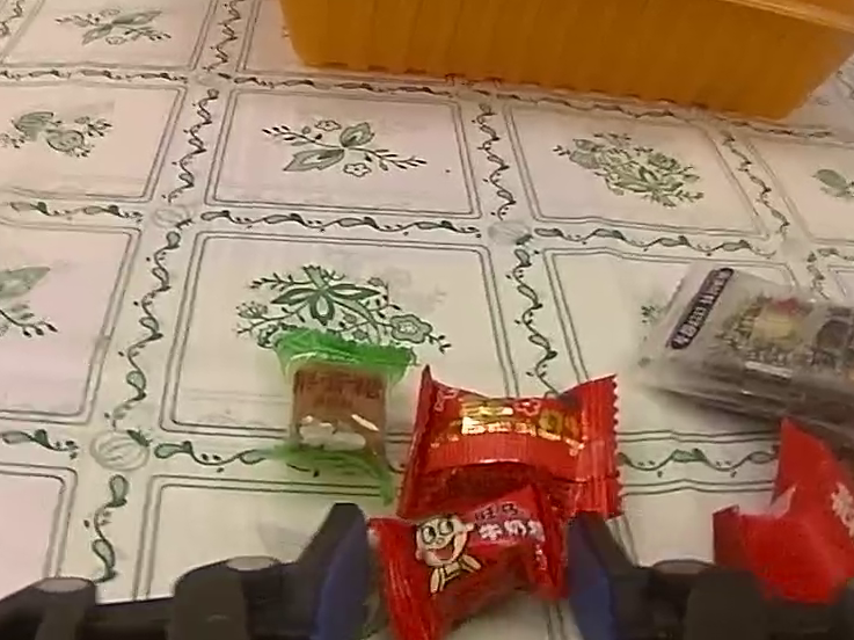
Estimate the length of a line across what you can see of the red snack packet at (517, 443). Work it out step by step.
Actual size ~ 4.4 cm
Edge pixels: (411, 442), (615, 445)
Size in the image = sqrt((615 - 411)**2 + (445 - 442)**2) = 204 px
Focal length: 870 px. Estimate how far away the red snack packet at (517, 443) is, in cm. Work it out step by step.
Distance from the camera = focal length * actual size / size in the image = 870 * 4.4 / 204 = 18.8 cm
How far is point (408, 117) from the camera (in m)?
0.304
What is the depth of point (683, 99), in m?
0.343
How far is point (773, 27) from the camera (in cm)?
30.5
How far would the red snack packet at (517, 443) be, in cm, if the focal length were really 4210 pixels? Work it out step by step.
Distance from the camera = focal length * actual size / size in the image = 4210 * 4.4 / 204 = 90.8 cm
